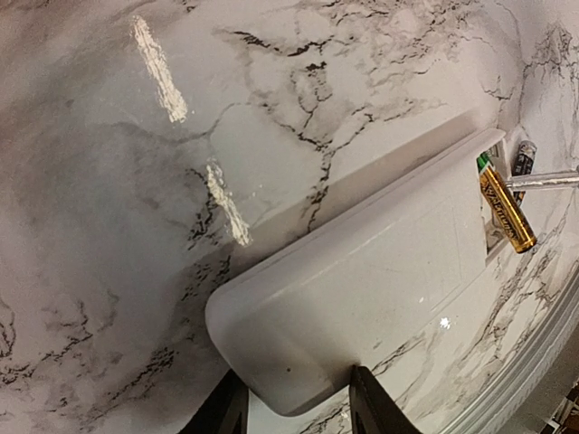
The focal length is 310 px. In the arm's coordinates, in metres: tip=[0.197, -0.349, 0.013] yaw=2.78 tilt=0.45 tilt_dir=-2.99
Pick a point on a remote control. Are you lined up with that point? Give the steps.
Remote control: at (362, 299)
Spot straight below the gripper: (298, 382)
Gap right in the image ≈ 0.016 m
Gap up in the image ≈ 0.032 m
Image right, in the arm's axes = (cos(yaw), sin(yaw)) = (cos(2.78), sin(2.78)) = (-0.935, 0.354)
Image up, in the arm's axes = (-sin(yaw), cos(yaw)) = (-0.354, -0.935)
Move = gap right × image right + gap up × image up = 0.016 × (-0.935, 0.354) + 0.032 × (-0.354, -0.935) = (-0.026, -0.024) m
Goal = tip + move = (0.197, -0.349) + (-0.026, -0.024) = (0.171, -0.373) m
Distance to move = √((-0.026)² + (-0.024)²) = 0.035 m
Lined up (within 0.02 m)? 0.035 ≥ 0.02, so no
